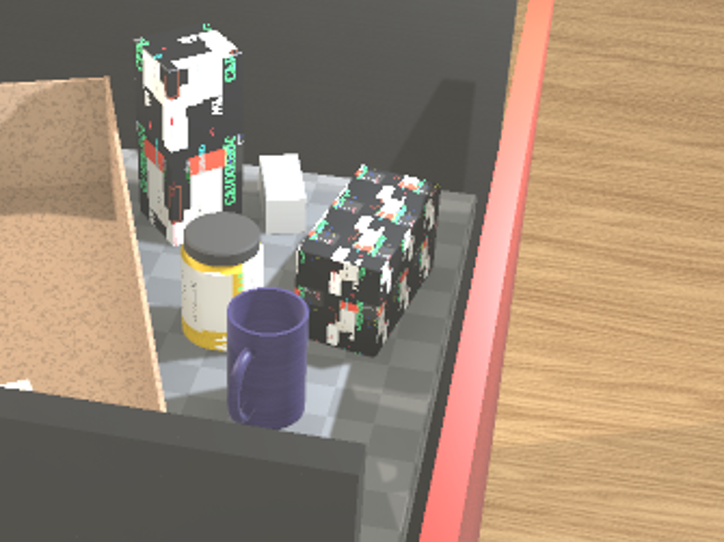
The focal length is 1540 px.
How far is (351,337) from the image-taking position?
4.437 ft

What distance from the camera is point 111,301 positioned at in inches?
55.13

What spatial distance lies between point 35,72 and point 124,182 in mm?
491

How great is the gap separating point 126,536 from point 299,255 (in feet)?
2.149

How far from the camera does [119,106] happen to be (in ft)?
5.874

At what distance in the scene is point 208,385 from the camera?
1.314 metres

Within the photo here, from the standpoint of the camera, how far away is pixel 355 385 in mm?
1324

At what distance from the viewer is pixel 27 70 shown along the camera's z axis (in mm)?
1783

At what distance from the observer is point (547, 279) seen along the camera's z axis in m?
2.855

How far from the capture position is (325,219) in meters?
1.363

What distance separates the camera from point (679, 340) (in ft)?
8.938

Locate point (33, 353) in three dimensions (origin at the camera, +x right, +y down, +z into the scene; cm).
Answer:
(-28.8, 7.2, 133.2)

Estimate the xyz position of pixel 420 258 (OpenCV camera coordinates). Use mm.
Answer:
(53, -12, 1417)

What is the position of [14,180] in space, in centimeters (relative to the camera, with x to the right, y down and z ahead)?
(-35.2, -9.2, 154.2)
